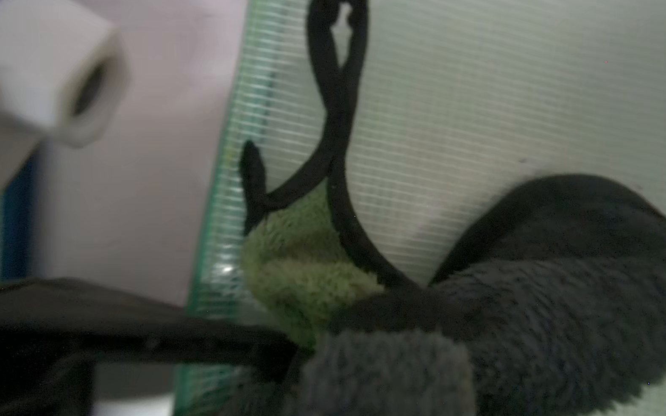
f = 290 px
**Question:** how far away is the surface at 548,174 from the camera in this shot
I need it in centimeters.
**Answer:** About 9.5 centimeters.

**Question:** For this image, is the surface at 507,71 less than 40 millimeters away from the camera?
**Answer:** No.

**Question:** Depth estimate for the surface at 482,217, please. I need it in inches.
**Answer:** About 3.8 inches.

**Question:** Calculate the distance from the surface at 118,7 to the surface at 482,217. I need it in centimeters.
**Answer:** About 15.2 centimeters.

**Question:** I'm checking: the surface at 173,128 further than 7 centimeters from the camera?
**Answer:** Yes.

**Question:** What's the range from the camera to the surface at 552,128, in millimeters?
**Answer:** About 95 millimeters.

